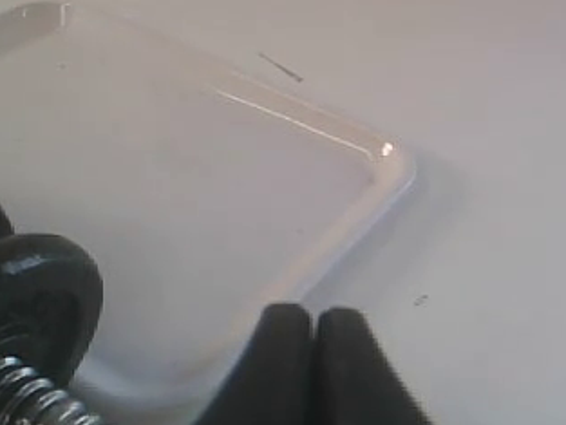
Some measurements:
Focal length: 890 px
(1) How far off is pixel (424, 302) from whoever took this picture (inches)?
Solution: 14.4 in.
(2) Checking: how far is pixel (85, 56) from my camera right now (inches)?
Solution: 19.9 in.
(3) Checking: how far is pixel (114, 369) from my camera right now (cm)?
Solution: 33.8 cm.
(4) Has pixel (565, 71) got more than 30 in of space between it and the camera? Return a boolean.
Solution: False
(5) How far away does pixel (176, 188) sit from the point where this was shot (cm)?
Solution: 41.7 cm.
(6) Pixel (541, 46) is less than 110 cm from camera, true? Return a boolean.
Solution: True
